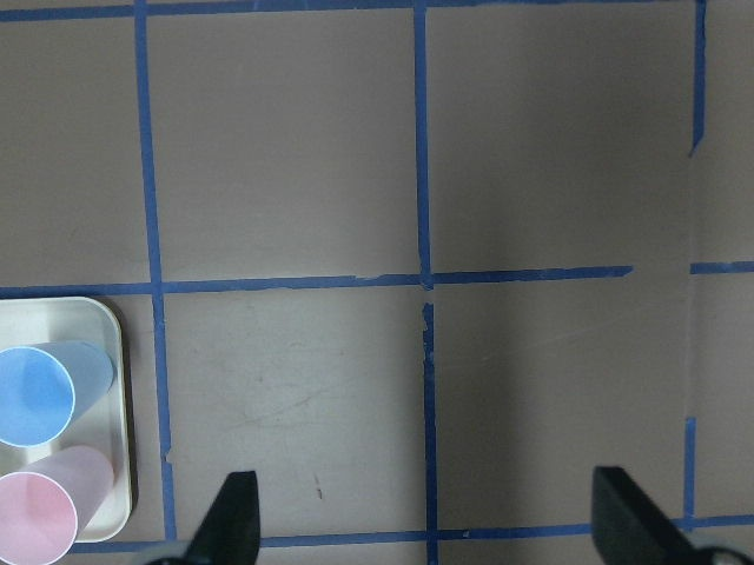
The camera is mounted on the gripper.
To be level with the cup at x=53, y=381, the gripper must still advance 31 cm.
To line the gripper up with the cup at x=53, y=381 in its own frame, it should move 30 cm left and 6 cm down.
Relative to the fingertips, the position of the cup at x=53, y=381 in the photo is higher.
